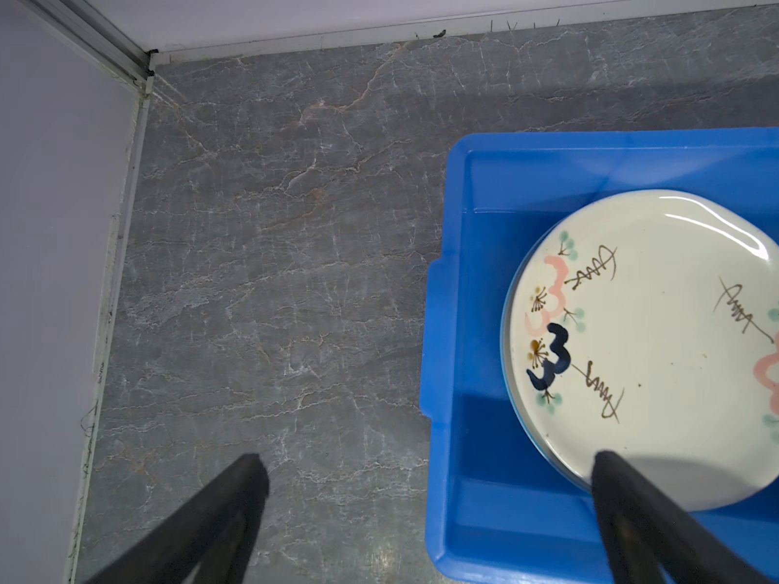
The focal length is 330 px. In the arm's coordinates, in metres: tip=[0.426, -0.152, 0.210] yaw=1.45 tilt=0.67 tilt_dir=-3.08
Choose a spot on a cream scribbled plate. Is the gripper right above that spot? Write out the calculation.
Cream scribbled plate: at (657, 329)
Going straight down, the gripper lands at: (442, 415)
Error right in the image: about 0.152 m
Error up in the image: about 0.049 m
Image right, in the arm's axes = (cos(yaw), sin(yaw)) = (cos(1.45), sin(1.45)) = (0.121, 0.993)
Image up, in the arm's axes = (-sin(yaw), cos(yaw)) = (-0.993, 0.121)
Move = error right * image right + error up * image up = 0.152 * (0.121, 0.993) + 0.049 * (-0.993, 0.121) = (-0.030, 0.157) m
Goal = tip + move = (0.426, -0.152) + (-0.030, 0.157) = (0.396, 0.005) m
Length of the move = sqrt((-0.030)^2 + 0.157^2) = 0.160 m
Lined up (within 0.02 m)? 0.160 >= 0.02, so no
